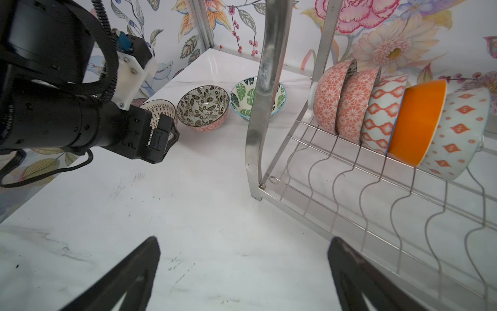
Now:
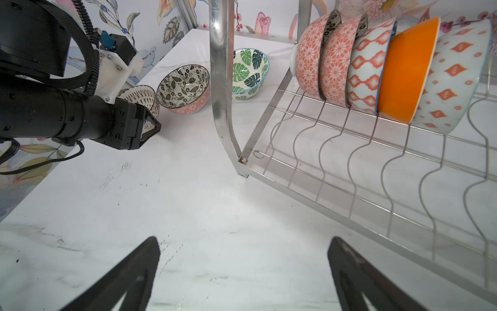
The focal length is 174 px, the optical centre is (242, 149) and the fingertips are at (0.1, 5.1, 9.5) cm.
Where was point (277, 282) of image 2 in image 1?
[287, 309]
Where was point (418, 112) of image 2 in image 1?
[425, 159]
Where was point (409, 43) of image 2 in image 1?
[419, 98]
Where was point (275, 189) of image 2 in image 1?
[289, 216]
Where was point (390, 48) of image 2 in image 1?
[404, 101]
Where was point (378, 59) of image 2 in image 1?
[392, 109]
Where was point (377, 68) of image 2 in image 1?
[391, 117]
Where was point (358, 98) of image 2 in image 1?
[371, 139]
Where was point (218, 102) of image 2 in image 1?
[255, 132]
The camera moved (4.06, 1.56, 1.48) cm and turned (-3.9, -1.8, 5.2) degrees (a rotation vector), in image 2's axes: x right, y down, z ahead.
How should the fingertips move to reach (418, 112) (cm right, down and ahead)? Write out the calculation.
In image 1: (425, 159)
Lens distortion: small
Without the rotation = (425, 159) rotated by (3.9, 1.8, -5.2) degrees = (437, 130)
Shift in x = 437 − 418 = 19 px
Pixels from centre = 437 − 242 = 195 px
Depth = (focal length × move right − pixels from centre × move ahead) ÷ shift = (174 × 4.06 − 195 × 1.48) ÷ 19 = (706.44 − 288.6) ÷ 19 = 417.84 ÷ 19 = 22.0 cm
Right of the camera ≈ 22.4 cm
Down from the camera ≈ -4.2 cm
From the fingertips = (right, down, depth) − fingertips = (22.4, -4.2, 22.0) − (0.1, 5.1, 9.5) = (22.3, -9.3, 12.5) cm
If I closed now, would that point be between the fingertips? no
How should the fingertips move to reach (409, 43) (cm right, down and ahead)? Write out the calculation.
In image 1: (419, 98)
Lens distortion: small, but non-square pixels can throw off triangulation
Depth ≈ 19.6 cm
Right of the camera ≈ 18.9 cm
Down from the camera ≈ -11.1 cm
From the fingertips = (right, down, depth) − fingertips = (18.9, -11.1, 19.6) − (0.1, 5.1, 9.5) = (18.8, -16.2, 10.1) cm
If I closed now, would that point be between the fingertips? no
